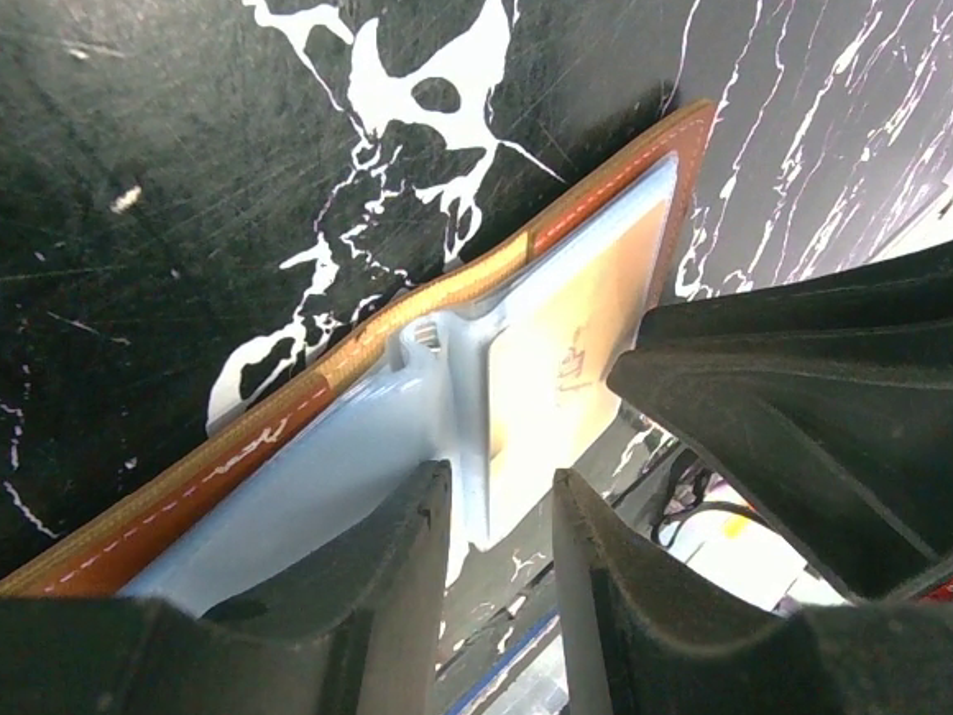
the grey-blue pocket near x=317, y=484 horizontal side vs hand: left
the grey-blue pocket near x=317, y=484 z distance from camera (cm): 11.7
